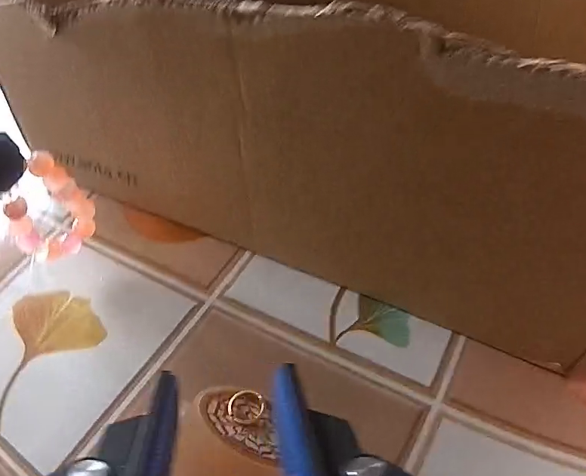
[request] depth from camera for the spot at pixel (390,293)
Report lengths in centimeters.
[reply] It's about 17.3 cm away.
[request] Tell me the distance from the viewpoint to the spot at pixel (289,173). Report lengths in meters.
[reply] The camera is 0.155 m from the spot at pixel (289,173).
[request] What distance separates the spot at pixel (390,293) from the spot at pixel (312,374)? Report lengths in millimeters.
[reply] Close to 43 mm.
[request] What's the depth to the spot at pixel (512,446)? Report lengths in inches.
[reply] Its depth is about 5.4 in.
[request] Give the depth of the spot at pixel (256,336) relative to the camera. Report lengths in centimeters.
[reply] Roughly 17.2 cm from the viewpoint.
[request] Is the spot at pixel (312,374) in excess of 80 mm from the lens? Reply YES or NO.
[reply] YES
